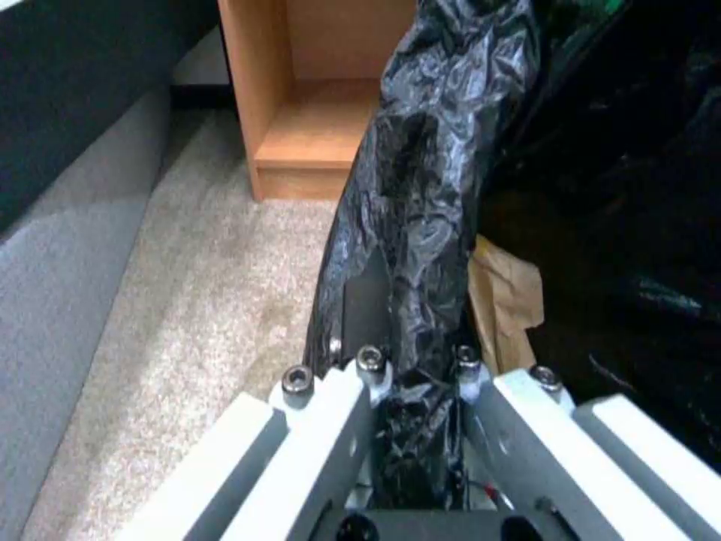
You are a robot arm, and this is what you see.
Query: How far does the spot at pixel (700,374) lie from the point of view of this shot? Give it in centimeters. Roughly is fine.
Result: 18 cm
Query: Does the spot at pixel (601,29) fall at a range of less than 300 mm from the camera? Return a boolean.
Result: true
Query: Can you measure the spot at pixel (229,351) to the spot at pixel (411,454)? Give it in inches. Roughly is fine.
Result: 17 in
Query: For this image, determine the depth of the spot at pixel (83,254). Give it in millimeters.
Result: 457 mm
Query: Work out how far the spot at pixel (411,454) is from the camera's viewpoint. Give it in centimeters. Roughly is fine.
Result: 10 cm
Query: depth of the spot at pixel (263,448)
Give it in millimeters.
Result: 79 mm
